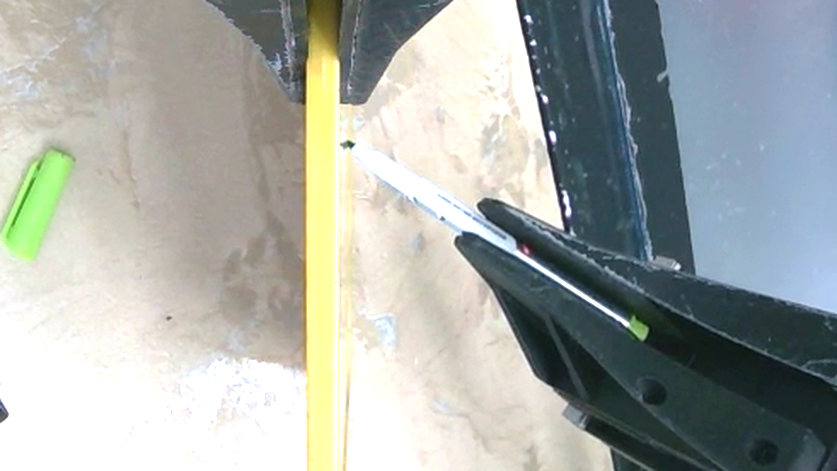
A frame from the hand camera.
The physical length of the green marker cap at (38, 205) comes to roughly 1.6 in.
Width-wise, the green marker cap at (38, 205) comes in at 0.6 in.
